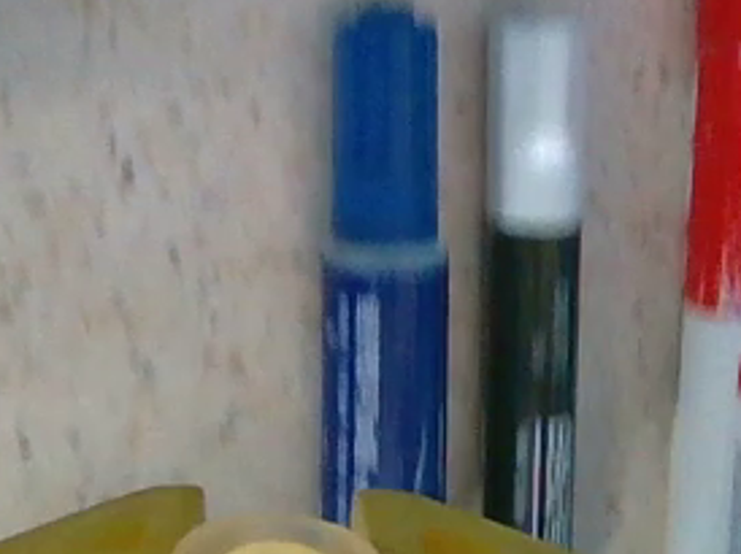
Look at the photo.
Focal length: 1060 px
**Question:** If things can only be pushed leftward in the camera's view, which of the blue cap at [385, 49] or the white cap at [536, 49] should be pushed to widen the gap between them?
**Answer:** the blue cap

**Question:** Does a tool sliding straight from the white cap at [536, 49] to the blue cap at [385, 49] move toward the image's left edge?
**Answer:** yes

